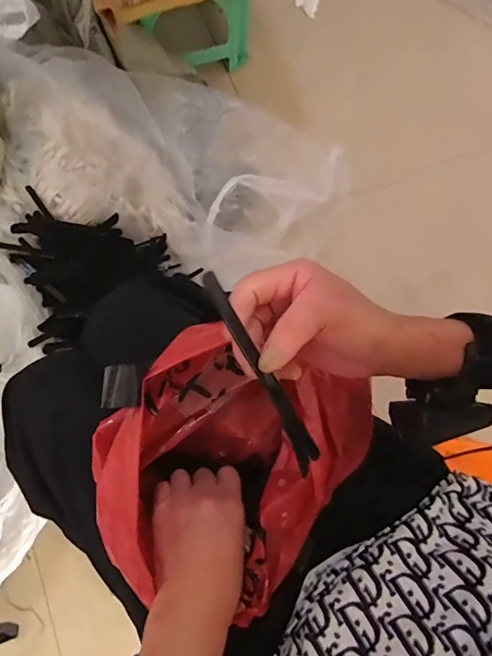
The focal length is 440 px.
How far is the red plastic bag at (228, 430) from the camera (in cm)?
34.3
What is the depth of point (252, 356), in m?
0.266
